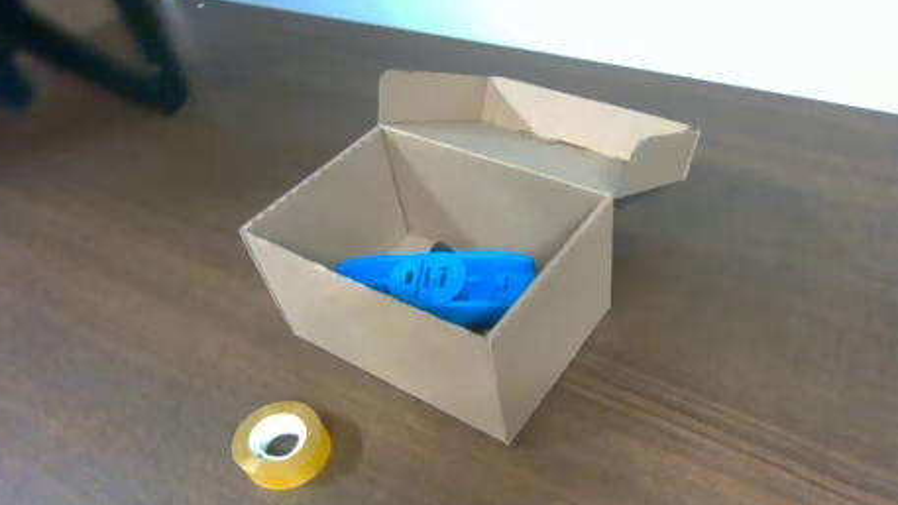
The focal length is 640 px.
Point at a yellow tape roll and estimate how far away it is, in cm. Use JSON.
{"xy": [283, 437], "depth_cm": 40.3}
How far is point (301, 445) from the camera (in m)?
0.39
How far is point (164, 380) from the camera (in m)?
0.46
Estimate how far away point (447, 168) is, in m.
0.46
